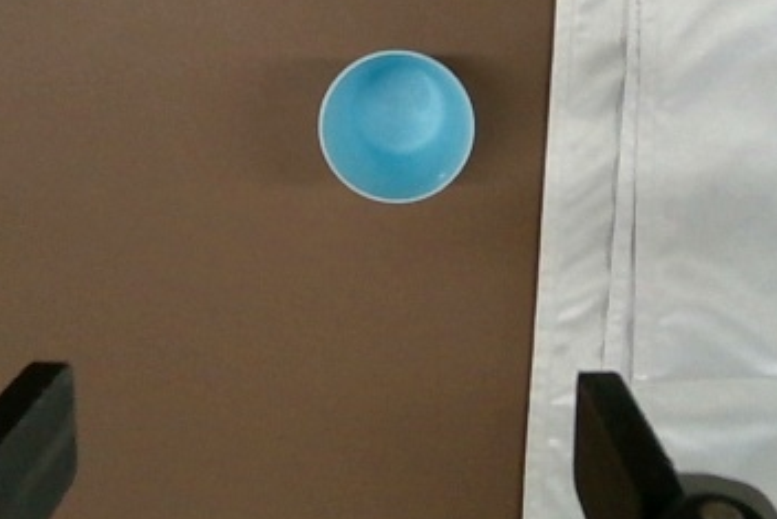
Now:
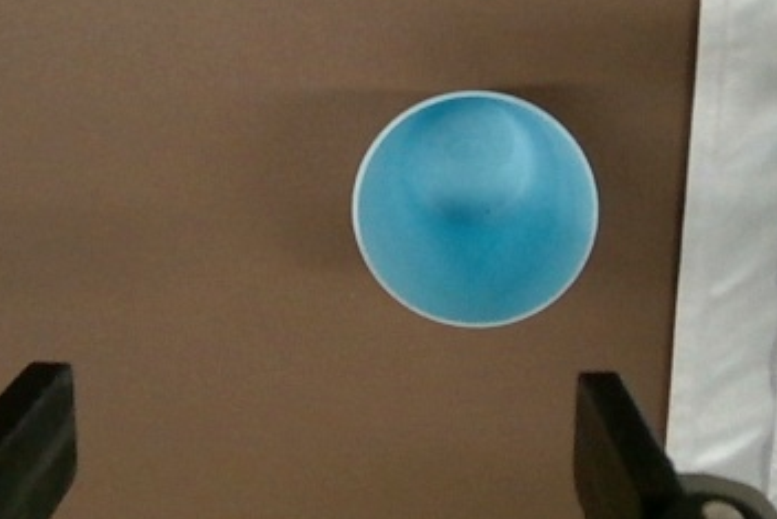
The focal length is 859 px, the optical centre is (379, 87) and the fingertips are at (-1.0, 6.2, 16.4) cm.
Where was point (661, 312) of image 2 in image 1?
[531, 211]
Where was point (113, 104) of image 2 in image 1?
[146, 72]
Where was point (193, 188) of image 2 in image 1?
[203, 131]
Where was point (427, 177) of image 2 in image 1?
[369, 117]
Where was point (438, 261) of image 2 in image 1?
[376, 170]
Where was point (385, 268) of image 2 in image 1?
[345, 175]
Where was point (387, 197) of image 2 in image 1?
[342, 129]
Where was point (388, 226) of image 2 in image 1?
[344, 150]
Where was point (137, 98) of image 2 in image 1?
[164, 67]
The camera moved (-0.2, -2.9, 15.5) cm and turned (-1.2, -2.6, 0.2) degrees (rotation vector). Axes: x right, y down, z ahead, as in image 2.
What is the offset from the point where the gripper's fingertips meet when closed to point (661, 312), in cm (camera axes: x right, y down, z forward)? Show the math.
Same point in image 1: (531, 211)
Lens distortion: small
Corrected for the turn = (531, 211) rotated by (1.2, 2.6, -0.2) degrees = (571, 193)
Shift in y = 193 - 312 = -119 px
Pixels from centre = 193 - 87 = 106 px
Depth = (focal length * move down - pixels from centre * move ahead) / shift = (859 * (-2.9) - 106 * 15.5) / (-119) = (-2491.1 - 1643) / (-119) = -4134.1 / (-119) = 34.7 cm
Right of the camera = (x - centre x) * depth / focal length = (661 - 379) * 34.7 / 859 = 11.4 cm
Down from the camera = (y - centre y) * depth / focal length = (312 - 87) * 34.7 / 859 = 9.1 cm
From the fingertips = (right, down, depth) - fingertips = (11.4, 9.1, 34.7) - (-1.0, 6.2, 16.4) = (12.4, 2.9, 18.3) cm
Would closing now pinch that exact spot? no
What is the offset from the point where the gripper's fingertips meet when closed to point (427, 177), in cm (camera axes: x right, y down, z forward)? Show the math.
Same point in image 1: (369, 117)
Lens distortion: small
Corrected for the turn = (369, 117) rotated by (1.2, 2.6, -0.2) degrees = (408, 99)
Shift in y = 99 - 177 = -78 px
Pixels from centre = 99 - 87 = 12 px
Depth = (focal length * move down - pixels from centre * move ahead) / shift = (859 * (-2.9) - 12 * 15.5) / (-78) = (-2491.1 - 186) / (-78) = -2677.1 / (-78) = 34.3 cm
Right of the camera = (x - centre x) * depth / focal length = (427 - 379) * 34.3 / 859 = 1.9 cm
Down from the camera = (y - centre y) * depth / focal length = (177 - 87) * 34.3 / 859 = 3.6 cm
From the fingertips = (right, down, depth) - fingertips = (1.9, 3.6, 34.3) - (-1.0, 6.2, 16.4) = (2.9, -2.6, 17.9) cm
Would closing now pinch that exact spot? no
